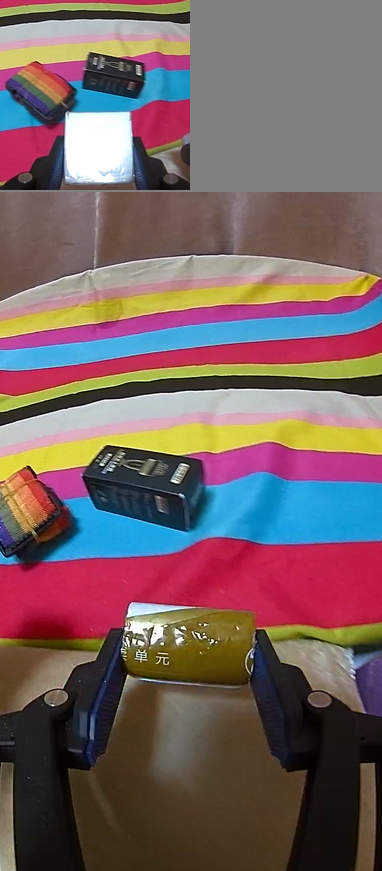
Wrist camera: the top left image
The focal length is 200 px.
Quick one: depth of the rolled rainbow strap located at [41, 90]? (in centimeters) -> 22.6 centimeters from the camera.
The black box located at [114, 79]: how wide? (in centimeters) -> 5.2 centimeters, roughly.
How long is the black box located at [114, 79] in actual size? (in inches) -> Around 3.2 inches, longest side.
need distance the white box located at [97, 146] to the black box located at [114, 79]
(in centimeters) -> roughly 15.9 centimeters
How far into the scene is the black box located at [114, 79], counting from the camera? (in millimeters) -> 259 millimeters, roughly.
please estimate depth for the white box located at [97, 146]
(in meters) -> About 0.107 meters from the camera.
